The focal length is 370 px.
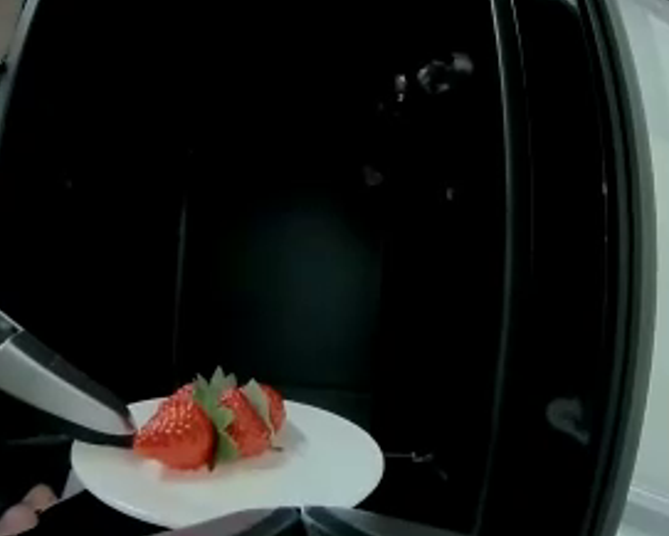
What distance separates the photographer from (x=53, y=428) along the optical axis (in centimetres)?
12.8

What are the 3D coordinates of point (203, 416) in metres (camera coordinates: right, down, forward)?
(-0.059, 0.067, 0.154)

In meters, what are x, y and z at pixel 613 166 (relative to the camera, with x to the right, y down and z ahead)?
(0.112, -0.044, 0.135)

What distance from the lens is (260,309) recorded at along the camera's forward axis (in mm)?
497

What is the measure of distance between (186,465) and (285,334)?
13.87 inches

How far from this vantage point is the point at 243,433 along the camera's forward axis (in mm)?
159

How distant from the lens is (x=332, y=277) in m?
0.50

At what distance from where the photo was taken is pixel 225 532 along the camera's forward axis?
0.07 m

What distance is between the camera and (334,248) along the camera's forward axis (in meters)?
0.50

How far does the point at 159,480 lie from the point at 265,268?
381 mm

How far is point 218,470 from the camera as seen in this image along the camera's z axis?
0.15 m

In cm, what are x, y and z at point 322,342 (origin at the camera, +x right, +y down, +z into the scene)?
(-1.6, 10.0, 49.7)

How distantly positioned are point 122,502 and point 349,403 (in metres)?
0.39

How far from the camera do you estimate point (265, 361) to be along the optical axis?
0.49 metres

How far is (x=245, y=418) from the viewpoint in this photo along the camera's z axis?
162 mm
